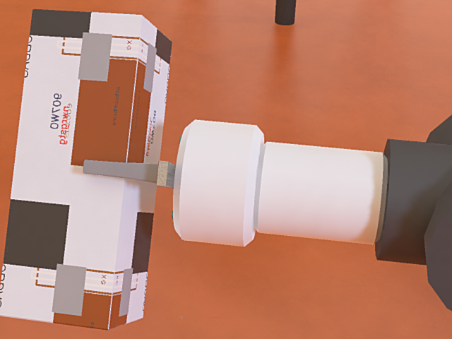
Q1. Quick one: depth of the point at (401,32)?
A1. 117.5 centimeters.

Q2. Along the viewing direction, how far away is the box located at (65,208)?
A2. 49.2 centimeters.

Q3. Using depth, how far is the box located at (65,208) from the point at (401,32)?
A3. 78.9 centimeters.

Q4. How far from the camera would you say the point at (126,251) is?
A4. 50.3 centimeters.

